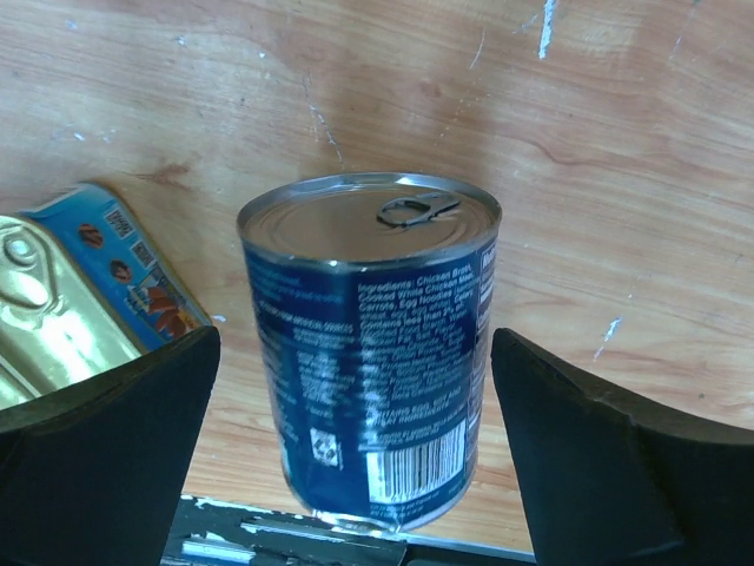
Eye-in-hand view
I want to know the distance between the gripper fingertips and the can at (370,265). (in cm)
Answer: 3.9 centimeters in a straight line.
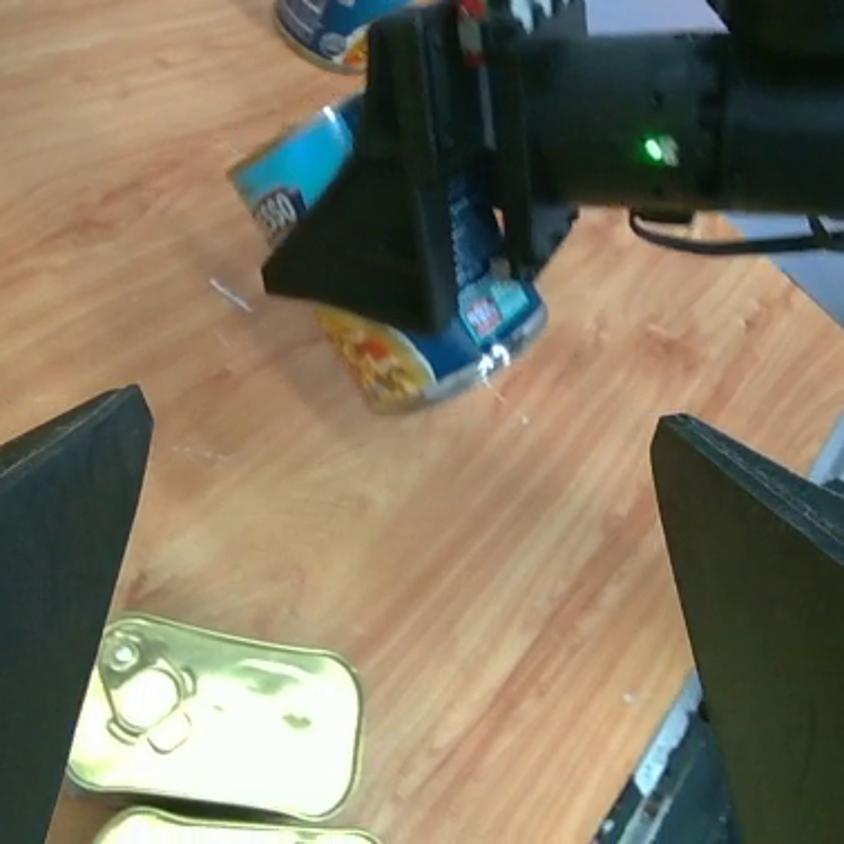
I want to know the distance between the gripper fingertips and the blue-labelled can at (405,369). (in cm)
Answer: 16.6 centimeters in a straight line.
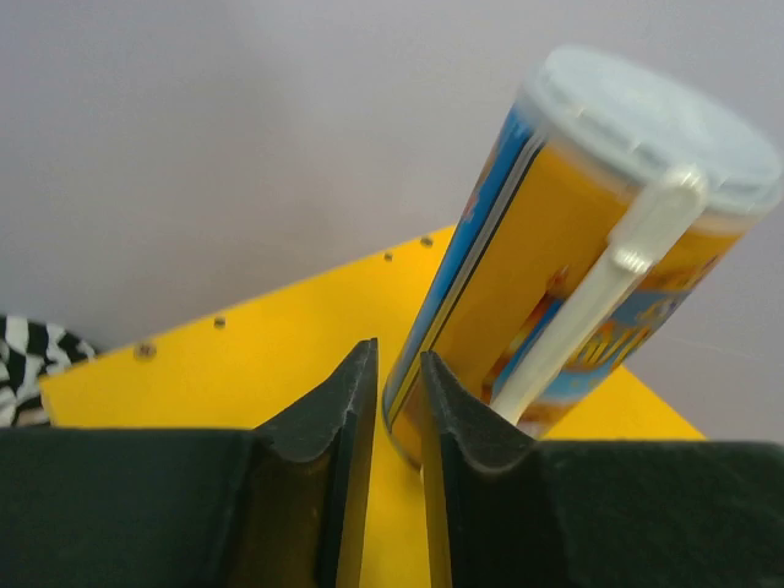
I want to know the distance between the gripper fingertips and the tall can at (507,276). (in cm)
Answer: 4.7 centimeters in a straight line.
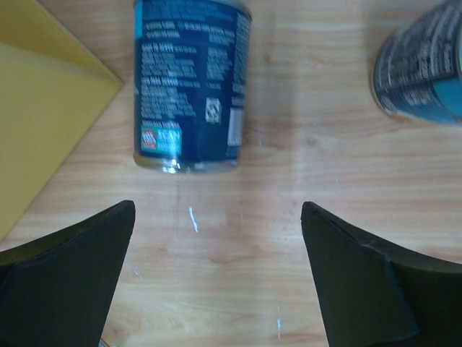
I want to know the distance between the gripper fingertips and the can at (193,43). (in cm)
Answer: 10.1 centimeters in a straight line.
